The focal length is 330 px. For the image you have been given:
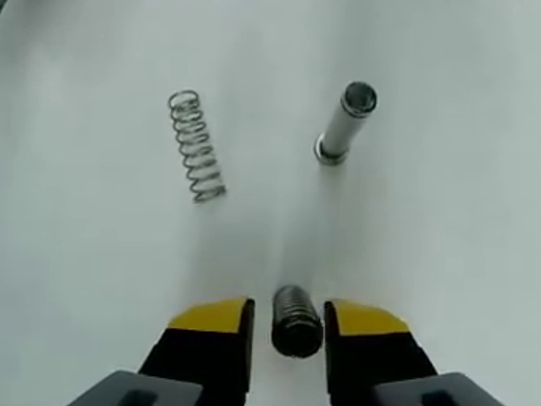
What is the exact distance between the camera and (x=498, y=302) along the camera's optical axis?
0.468 ft

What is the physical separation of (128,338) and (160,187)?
7.8 cm

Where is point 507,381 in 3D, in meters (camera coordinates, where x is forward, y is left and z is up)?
(0.136, -0.136, -0.113)

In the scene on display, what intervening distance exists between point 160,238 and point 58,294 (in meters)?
0.071

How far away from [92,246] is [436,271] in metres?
0.171

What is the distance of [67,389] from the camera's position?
0.139 m

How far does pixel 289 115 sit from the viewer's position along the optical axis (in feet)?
0.512

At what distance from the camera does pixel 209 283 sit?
0.147 metres

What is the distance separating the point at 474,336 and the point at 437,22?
0.186 metres

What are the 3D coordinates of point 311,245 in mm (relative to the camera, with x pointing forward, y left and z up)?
(149, -19, -19)

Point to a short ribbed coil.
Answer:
(296, 327)

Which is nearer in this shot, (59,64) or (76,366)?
(76,366)

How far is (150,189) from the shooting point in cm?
15.2

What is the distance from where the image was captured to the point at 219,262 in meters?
0.148

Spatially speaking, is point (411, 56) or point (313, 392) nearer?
point (313, 392)

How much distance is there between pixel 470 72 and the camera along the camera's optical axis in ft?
0.521

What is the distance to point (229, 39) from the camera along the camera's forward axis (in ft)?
0.531
